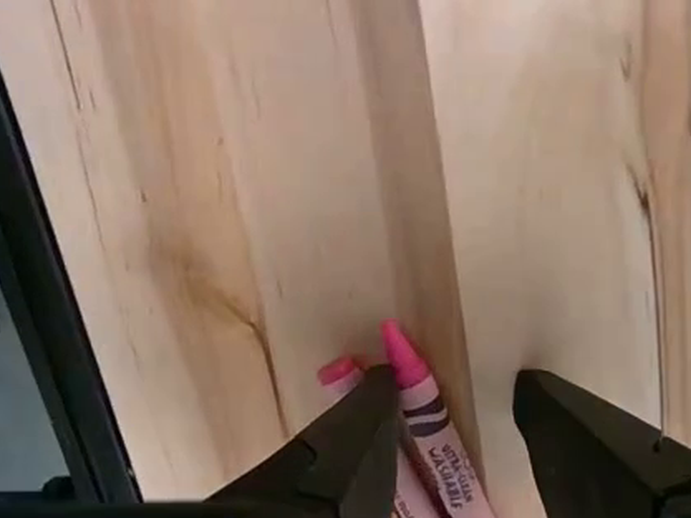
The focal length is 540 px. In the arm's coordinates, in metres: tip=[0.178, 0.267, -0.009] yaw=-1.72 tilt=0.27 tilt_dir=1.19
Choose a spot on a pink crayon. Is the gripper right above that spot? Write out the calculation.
Pink crayon: pixel (443, 464)
Where the gripper would land: (471, 388)
Offset right in the picture ≈ -0.004 m
Offset up in the picture ≈ -0.014 m
Picture right, in the arm's axes = (cos(yaw), sin(yaw)) = (cos(-1.72), sin(-1.72)) = (-0.149, -0.989)
Picture up, in the arm's axes = (-sin(yaw), cos(yaw)) = (0.989, -0.149)
Move = offset right · picture right + offset up · picture up = -0.004 · (-0.149, -0.989) + (-0.014) · (0.989, -0.149) = (-0.013, 0.006) m
New position = tip + move = (0.178, 0.267) + (-0.013, 0.006) = (0.165, 0.273) m
Distance to move = √((-0.013)² + 0.006²) = 0.014 m
Lined up (within 0.02 m)? 0.014 < 0.02, so yes
